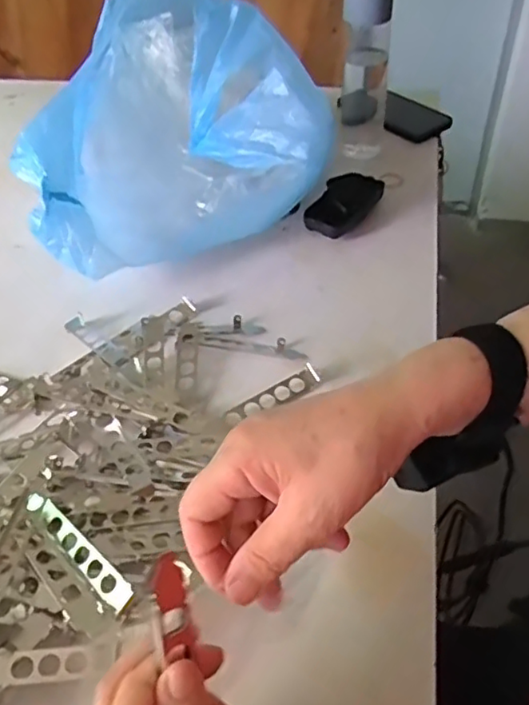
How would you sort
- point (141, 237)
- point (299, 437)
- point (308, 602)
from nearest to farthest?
1. point (299, 437)
2. point (308, 602)
3. point (141, 237)

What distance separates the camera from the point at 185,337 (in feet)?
1.81

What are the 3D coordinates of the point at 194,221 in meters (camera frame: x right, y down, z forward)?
(-0.075, -0.140, 0.642)

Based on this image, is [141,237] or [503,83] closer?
[141,237]

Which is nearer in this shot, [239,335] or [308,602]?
[308,602]

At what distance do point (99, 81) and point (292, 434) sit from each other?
0.55m

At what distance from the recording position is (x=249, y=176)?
2.097 feet

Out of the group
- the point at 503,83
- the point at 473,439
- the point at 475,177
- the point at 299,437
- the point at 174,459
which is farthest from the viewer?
the point at 475,177

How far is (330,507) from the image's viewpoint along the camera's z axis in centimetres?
28.7

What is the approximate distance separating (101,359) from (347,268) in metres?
0.26

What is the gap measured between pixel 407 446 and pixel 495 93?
1589mm

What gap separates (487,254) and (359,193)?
1.03 m

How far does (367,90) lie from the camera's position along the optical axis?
724mm

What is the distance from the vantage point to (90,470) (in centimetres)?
46.5

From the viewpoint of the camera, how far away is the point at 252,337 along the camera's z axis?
1.871 ft

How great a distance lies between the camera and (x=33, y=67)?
1498mm

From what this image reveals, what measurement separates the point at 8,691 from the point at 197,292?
37.4 cm

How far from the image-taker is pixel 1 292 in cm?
64.0

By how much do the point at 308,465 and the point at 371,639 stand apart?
16.5 centimetres

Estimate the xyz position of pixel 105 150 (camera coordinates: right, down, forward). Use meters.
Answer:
(-0.177, -0.226, 0.673)

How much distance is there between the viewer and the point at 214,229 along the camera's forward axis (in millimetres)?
636

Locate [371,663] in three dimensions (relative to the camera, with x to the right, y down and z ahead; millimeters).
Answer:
(67, 195, 375)

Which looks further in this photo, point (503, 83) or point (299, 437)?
point (503, 83)
